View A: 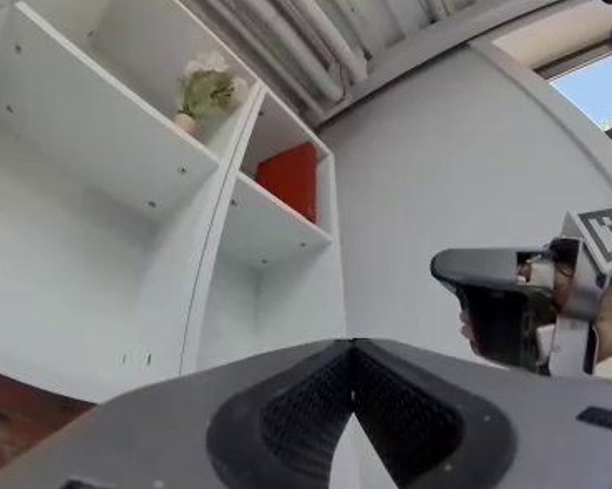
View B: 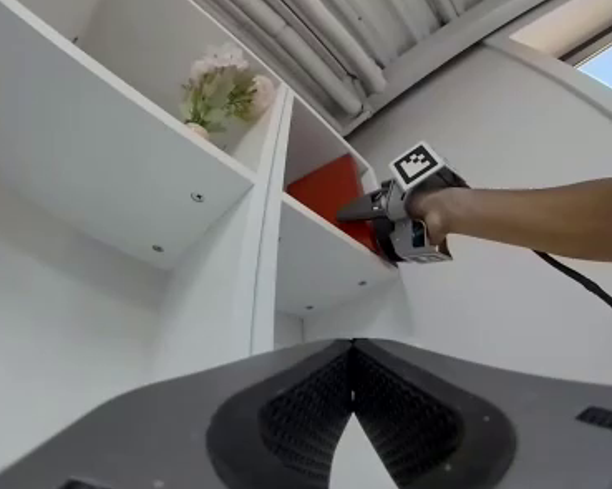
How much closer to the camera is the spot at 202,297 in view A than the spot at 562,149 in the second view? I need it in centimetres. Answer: 20.4 centimeters
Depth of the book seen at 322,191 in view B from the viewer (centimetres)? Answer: 50.7 centimeters
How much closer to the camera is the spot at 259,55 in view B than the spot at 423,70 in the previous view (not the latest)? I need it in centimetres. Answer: 24.3 centimeters
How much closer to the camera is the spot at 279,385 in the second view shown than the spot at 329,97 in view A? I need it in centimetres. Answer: 108.2 centimeters
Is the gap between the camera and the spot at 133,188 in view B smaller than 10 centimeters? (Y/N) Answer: N
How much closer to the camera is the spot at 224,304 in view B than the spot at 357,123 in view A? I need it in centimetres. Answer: 113.6 centimeters
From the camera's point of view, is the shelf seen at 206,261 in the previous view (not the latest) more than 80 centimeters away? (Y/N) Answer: N
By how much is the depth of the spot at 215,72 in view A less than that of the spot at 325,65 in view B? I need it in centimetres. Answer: 48.9 centimeters
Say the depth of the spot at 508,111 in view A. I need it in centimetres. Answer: 70.3 centimeters
